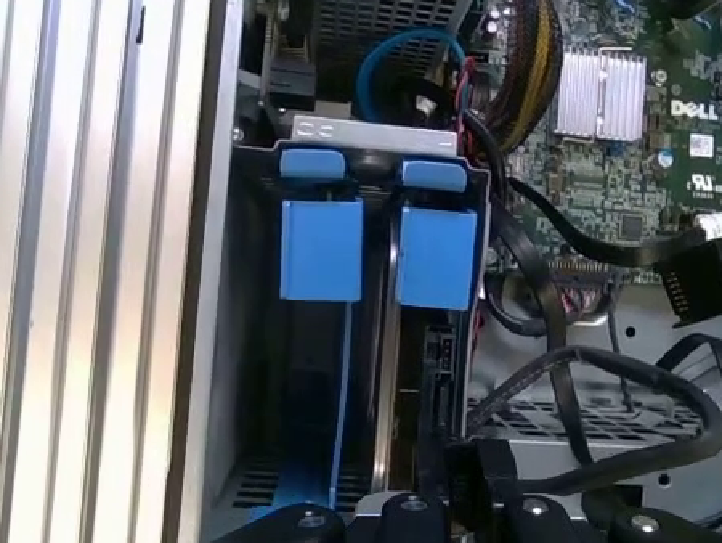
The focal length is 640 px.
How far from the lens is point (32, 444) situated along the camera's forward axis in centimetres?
31.5

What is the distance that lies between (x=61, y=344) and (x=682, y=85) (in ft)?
1.10

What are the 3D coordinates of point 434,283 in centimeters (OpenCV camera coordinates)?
(2.0, 0.3, 16.8)

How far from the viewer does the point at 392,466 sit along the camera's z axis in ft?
0.57

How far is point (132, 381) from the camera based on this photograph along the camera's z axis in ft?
1.04

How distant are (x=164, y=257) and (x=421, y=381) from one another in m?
0.19

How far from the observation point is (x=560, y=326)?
204 millimetres

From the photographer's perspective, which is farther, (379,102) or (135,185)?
(135,185)

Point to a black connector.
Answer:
(705, 277)

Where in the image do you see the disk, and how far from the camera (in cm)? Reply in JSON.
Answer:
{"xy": [435, 264], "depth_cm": 16.8}

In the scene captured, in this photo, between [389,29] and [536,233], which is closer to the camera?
[389,29]

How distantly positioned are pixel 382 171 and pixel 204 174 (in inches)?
1.86

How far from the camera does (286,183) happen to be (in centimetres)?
16.6

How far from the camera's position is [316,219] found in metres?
0.17

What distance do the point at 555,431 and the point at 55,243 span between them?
247mm

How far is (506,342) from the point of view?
0.32 meters

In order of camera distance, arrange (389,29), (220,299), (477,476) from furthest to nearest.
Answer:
(389,29) > (220,299) > (477,476)

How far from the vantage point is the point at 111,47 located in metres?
0.32

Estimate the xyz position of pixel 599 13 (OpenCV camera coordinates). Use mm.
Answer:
(120, -130, 308)
